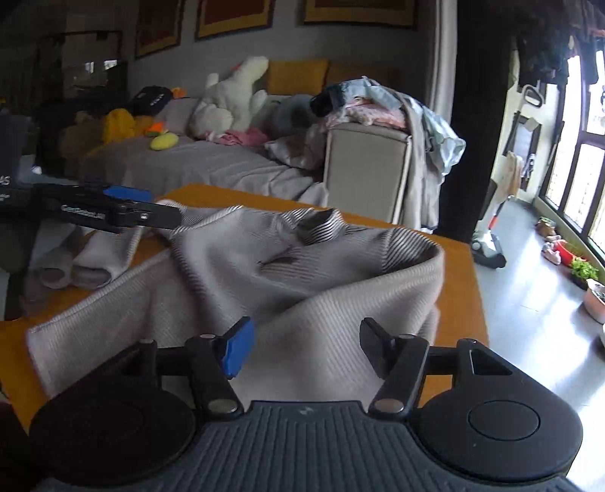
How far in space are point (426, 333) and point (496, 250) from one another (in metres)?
1.588

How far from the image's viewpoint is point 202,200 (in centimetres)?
50.9

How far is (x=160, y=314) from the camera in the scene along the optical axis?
0.236 metres

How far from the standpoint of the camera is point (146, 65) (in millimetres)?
1839

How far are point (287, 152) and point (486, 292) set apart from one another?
1.181 meters

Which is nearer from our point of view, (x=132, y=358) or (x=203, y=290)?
(x=132, y=358)

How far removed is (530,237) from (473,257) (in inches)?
46.09

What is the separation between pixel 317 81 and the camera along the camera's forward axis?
4.473 feet

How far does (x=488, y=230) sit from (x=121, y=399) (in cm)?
180.1

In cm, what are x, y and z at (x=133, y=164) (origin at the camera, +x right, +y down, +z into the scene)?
(-89.1, -47.0, 119.9)

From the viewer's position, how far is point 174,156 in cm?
117.1

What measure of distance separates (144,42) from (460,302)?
303.3 cm

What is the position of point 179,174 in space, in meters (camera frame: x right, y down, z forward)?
(-0.538, -0.347, 1.080)

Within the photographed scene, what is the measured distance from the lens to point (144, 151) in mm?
1309

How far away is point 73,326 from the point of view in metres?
0.203

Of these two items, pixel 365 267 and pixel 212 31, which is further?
pixel 212 31

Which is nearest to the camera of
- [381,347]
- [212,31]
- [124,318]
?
[381,347]

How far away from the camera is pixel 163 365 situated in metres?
0.077

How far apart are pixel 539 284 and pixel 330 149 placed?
1587 millimetres

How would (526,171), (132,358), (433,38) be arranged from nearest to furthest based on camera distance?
1. (132,358)
2. (433,38)
3. (526,171)

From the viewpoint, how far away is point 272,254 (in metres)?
0.344

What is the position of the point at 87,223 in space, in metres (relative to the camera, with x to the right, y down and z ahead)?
(-0.203, -0.030, 0.203)

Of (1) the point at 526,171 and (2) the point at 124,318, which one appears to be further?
(1) the point at 526,171
